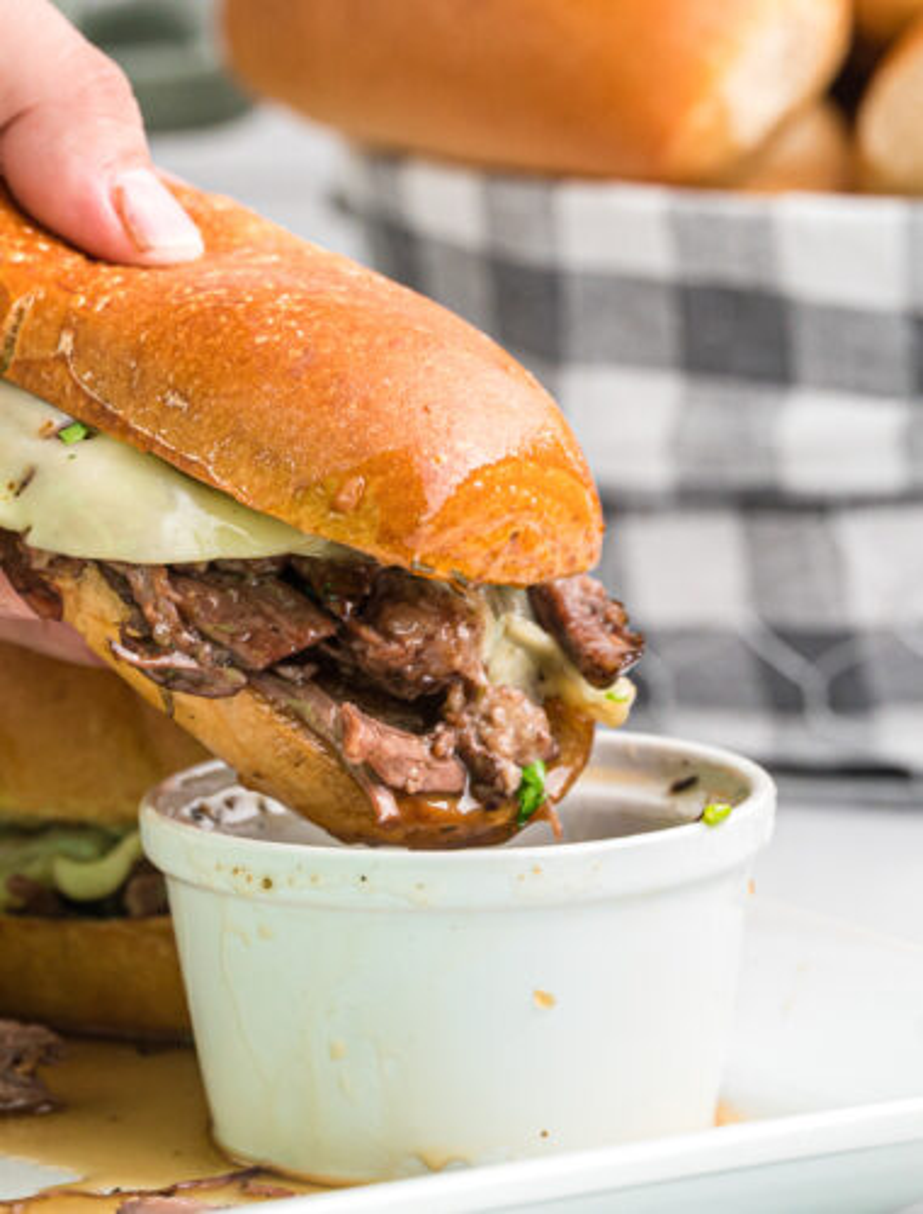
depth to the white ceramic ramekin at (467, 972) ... 41.7 cm
